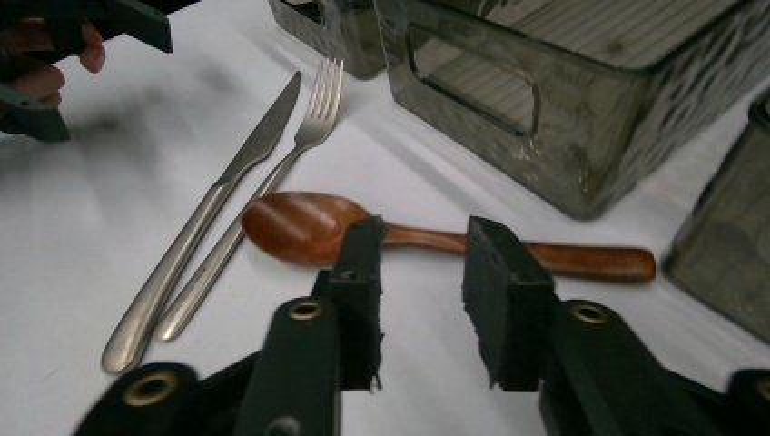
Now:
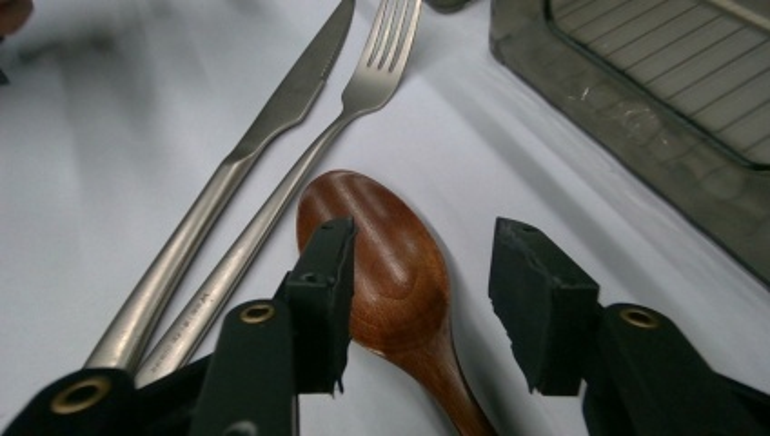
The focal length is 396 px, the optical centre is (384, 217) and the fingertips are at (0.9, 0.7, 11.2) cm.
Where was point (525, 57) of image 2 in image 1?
[413, 99]
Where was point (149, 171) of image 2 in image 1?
[156, 202]
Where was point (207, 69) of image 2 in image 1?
[195, 132]
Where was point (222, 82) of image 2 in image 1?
[206, 139]
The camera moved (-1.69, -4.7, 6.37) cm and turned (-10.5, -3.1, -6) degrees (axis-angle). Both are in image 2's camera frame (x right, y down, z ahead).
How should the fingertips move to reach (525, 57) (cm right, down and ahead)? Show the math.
Match in image 1: (413, 99)
Lens distortion: small
Without the rotation = (413, 99) rotated by (10.5, 3.1, 6) degrees = (455, 19)
Parallax in x = 455 - 525 = -70 px
Pixels from centre = 455 - 384 = 71 px
Depth = (focal length · move right - pixels from centre · move ahead) / parallax = (396 · (-1.69) - 71 · 6.37) / (-70) = (-669.24 - 452.27) / (-70) = -1121.51 / (-70) = 16.0 cm
Right of the camera = (x - centre x) · depth / focal length = (525 - 384) · 16.0 / 396 = 5.7 cm
Down from the camera = (y - centre y) · depth / focal length = (57 - 217) · 16.0 / 396 = -6.5 cm
From the fingertips = (right, down, depth) - fingertips = (5.7, -6.5, 16.0) - (0.9, 0.7, 11.2) = (4.8, -7.2, 4.8) cm
If I closed now, would that point be between the fingertips? no
